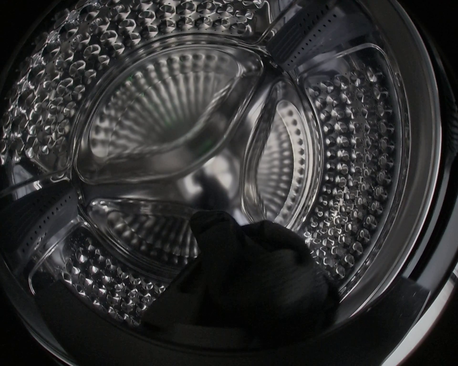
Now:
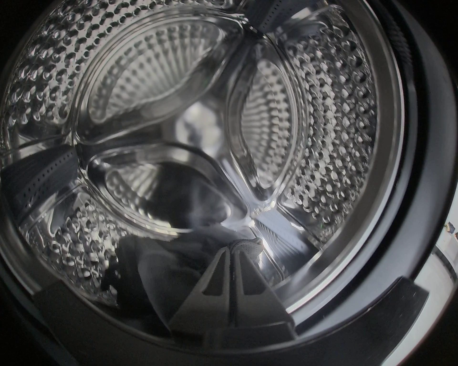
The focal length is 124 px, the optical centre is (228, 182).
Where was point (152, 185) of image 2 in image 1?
[160, 232]
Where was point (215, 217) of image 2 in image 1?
hidden
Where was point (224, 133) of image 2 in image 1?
[237, 183]
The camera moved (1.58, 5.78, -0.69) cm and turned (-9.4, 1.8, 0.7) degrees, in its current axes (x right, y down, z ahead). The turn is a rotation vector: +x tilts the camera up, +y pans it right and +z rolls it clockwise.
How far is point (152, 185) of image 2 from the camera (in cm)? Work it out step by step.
Match in image 1: (160, 232)
Lens distortion: too large to triangulate
Depth by eye ~ 23.0 cm
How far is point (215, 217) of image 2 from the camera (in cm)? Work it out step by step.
Match in image 1: hidden, so can't triangulate
Depth by eye ~ 30.1 cm
